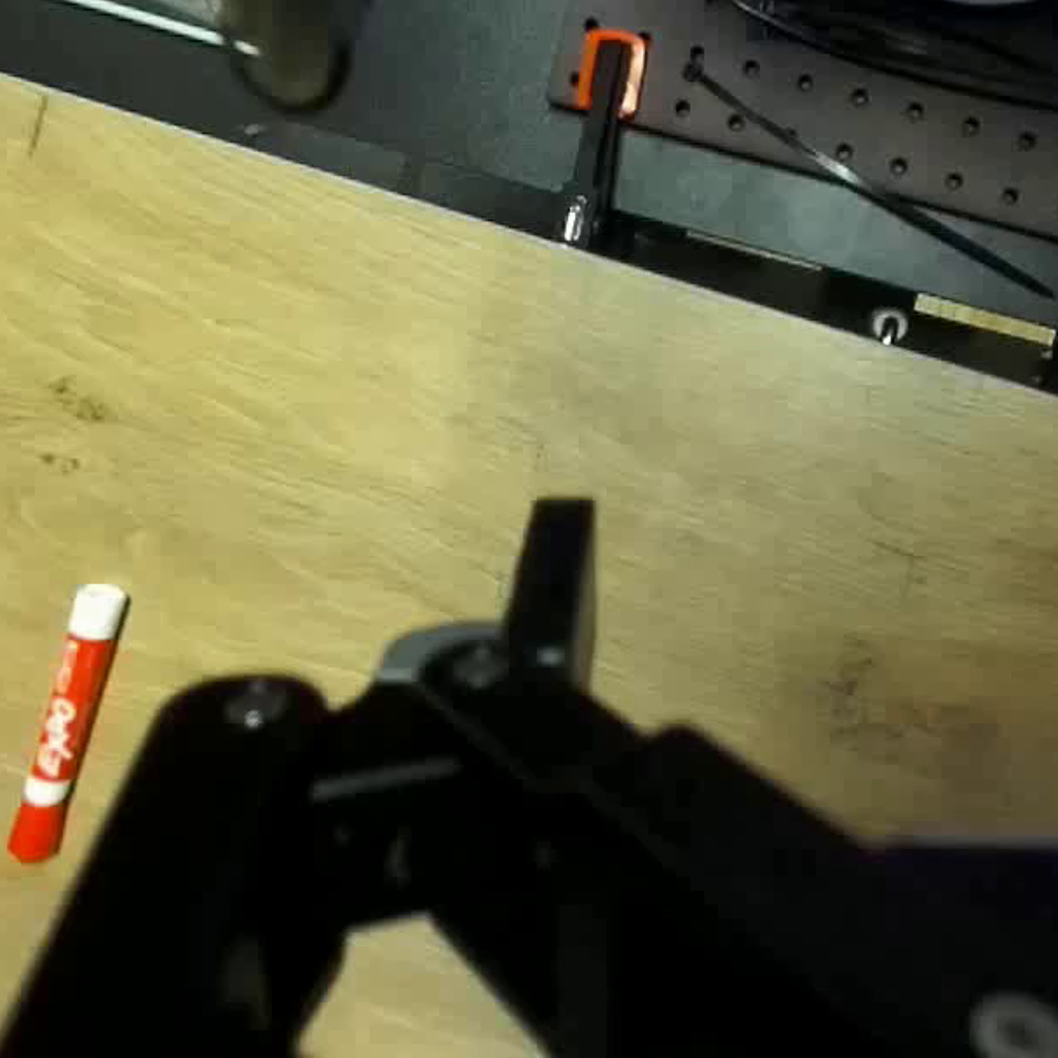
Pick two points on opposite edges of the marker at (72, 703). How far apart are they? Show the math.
Actual size ≈ 12.5 cm
Opposite edges: (30, 861), (105, 584)
Size in the image = sqrt((105 - 30)^2 + (861 - 584)^2) = 287 px
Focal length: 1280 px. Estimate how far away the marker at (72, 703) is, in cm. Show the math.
Distance from the camera = focal length * actual size / size in the image = 1280 * 12.5 / 287 = 55.7 cm
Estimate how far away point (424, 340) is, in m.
0.505
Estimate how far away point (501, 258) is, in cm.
49.9
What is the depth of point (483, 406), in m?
0.505
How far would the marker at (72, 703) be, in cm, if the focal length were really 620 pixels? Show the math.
Distance from the camera = focal length * actual size / size in the image = 620 * 12.5 / 287 = 27.0 cm
